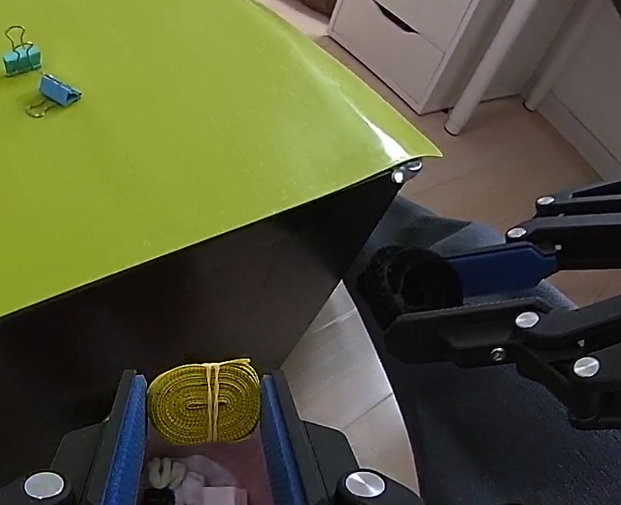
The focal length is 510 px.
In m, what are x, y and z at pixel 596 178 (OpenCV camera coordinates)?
(0.892, -0.223, 1.378)

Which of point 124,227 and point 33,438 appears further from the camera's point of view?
point 33,438

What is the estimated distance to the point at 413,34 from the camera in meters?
1.09

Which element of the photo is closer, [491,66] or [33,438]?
[33,438]

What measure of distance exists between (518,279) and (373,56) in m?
1.14

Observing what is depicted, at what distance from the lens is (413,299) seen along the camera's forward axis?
0.584ft

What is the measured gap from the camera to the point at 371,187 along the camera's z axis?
0.34 metres

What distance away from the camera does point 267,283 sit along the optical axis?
0.36 meters

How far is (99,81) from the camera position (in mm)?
307

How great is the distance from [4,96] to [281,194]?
0.621 feet

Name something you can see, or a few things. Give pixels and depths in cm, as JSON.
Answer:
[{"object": "glossy green counter", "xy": [0, 167], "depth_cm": 23.8}]

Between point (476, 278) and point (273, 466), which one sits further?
point (476, 278)

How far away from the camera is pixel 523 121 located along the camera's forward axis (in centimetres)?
139.1

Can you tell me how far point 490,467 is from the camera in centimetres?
24.9

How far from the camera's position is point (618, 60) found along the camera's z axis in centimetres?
121.1

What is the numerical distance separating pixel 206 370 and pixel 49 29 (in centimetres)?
34.0

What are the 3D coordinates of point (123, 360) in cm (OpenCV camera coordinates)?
(-12.1, 7.1, 31.1)

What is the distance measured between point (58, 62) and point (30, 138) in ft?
0.28
